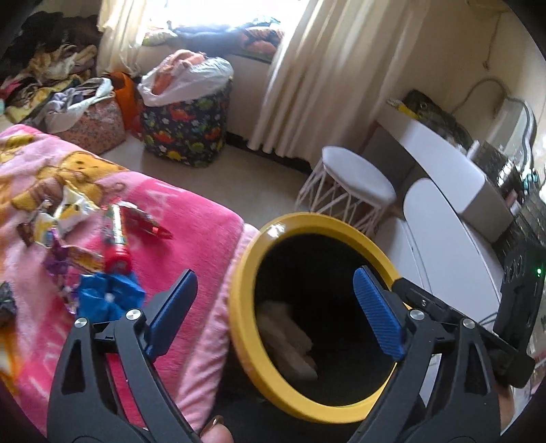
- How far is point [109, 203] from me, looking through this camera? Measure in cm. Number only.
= 22.5
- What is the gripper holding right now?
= The gripper is open and doesn't appear to be holding anything.
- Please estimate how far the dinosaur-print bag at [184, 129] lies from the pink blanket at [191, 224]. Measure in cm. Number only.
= 87.9
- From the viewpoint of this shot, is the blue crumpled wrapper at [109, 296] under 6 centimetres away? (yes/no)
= no
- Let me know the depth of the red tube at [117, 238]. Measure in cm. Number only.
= 17.2
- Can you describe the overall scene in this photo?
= This is a bedroom seen from a gripper held near a bed, where several small colourful items lie on a patterned pink cover. A round dark bin with a coloured rim stands beside the bed, with a stool and a white dressing table beyond it. Pale curtains, bags and piles of fabric fill the back of the room.
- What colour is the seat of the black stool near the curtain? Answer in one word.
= White
